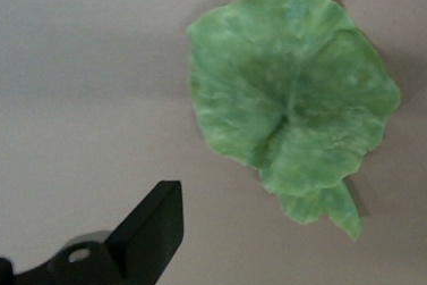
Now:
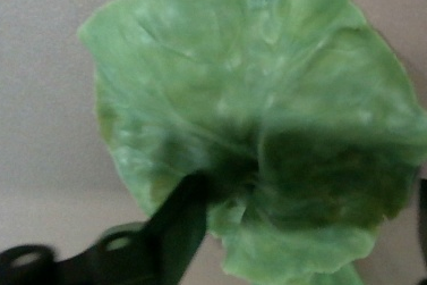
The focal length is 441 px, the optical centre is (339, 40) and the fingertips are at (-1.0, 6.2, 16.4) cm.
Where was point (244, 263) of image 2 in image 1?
[278, 180]
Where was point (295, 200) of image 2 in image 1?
[311, 136]
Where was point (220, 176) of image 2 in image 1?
[263, 122]
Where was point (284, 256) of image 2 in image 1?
[304, 175]
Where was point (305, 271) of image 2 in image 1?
[316, 187]
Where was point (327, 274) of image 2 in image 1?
[330, 189]
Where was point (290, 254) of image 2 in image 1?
[307, 174]
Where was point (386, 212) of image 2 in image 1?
[368, 145]
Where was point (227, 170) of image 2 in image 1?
[269, 116]
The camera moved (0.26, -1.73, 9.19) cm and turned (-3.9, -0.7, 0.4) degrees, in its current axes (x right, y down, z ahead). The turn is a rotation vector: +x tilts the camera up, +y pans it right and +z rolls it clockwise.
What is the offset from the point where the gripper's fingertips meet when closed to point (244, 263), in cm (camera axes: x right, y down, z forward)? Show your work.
Same point in image 1: (278, 180)
Lens distortion: small
Corrected for the turn = (278, 180) rotated by (3.9, 0.7, -0.4) degrees = (285, 148)
Parallax in y = 148 - 263 = -115 px
Pixels from centre = 148 - 40 = 108 px
Depth = (focal length × move down - pixels from centre × move ahead) / parallax = (441 × (-1.73) - 108 × 9.19) / (-115) = (-762.93 - 992.52) / (-115) = -1755.45 / (-115) = 15.3 cm
Right of the camera = (x - centre x) × depth / focal length = (244 - 339) × 15.3 / 441 = -3.3 cm
Down from the camera = (y - centre y) × depth / focal length = (263 - 40) × 15.3 / 441 = 7.7 cm
Offset = (right, down, depth) - fingertips = (-3.3, 7.7, 15.3) - (-1.0, 6.2, 16.4) = (-2.3, 1.5, -1.1) cm
If I closed now, would that point be between the fingertips? maybe
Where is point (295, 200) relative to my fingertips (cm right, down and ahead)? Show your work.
Same point in image 1: (311, 136)
Lens distortion: small
Corrected for the turn = (311, 136) rotated by (3.9, 0.7, -0.4) degrees = (317, 105)
Parallax in y = 105 - 200 = -95 px
Pixels from centre = 105 - 40 = 65 px
Depth = (focal length × move down - pixels from centre × move ahead) / parallax = (441 × (-1.73) - 65 × 9.19) / (-95) = (-762.93 - 597.35) / (-95) = -1360.28 / (-95) = 14.3 cm
Right of the camera = (x - centre x) × depth / focal length = (295 - 339) × 14.3 / 441 = -1.4 cm
Down from the camera = (y - centre y) × depth / focal length = (200 - 40) × 14.3 / 441 = 5.2 cm
Offset = (right, down, depth) - fingertips = (-1.4, 5.2, 14.3) - (-1.0, 6.2, 16.4) = (-0.4, -1.0, -2.1) cm
If I closed now, would that point be between the fingertips? maybe
